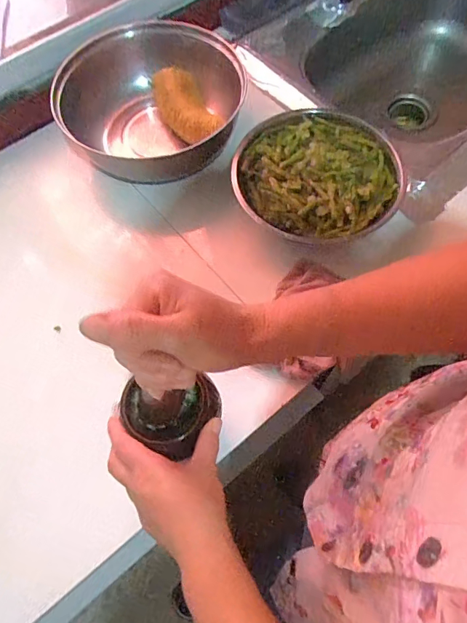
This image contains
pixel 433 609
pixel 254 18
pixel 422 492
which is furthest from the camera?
pixel 254 18

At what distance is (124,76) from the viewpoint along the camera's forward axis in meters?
0.652

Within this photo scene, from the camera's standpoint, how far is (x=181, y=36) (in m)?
0.643

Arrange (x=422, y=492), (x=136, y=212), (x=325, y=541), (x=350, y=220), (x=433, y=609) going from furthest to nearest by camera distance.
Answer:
(x=136, y=212) > (x=350, y=220) > (x=325, y=541) > (x=422, y=492) > (x=433, y=609)

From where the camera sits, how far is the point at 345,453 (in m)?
0.376

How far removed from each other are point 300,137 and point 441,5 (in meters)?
0.570

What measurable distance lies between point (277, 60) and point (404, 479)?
0.726 m

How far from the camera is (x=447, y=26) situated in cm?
89.8

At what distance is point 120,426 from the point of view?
39.6cm

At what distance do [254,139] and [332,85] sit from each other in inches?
15.89

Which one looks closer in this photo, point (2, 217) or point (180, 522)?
point (180, 522)

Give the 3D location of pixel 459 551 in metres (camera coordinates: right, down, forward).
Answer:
(0.086, 0.092, 0.163)

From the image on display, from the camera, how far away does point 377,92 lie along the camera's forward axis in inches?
35.53

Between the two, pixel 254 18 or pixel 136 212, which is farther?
pixel 254 18

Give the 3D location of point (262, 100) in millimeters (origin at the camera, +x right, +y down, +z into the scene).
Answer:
(47, -340, 686)

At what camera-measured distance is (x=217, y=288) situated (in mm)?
561

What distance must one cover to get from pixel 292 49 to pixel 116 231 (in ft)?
1.586

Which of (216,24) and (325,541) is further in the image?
(216,24)

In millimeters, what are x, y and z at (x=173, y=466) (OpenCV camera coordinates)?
(-50, 129, 354)

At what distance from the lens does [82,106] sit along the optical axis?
633 mm

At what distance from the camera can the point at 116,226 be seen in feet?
2.055

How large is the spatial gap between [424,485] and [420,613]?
0.181 feet

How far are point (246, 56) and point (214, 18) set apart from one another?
4.07 inches
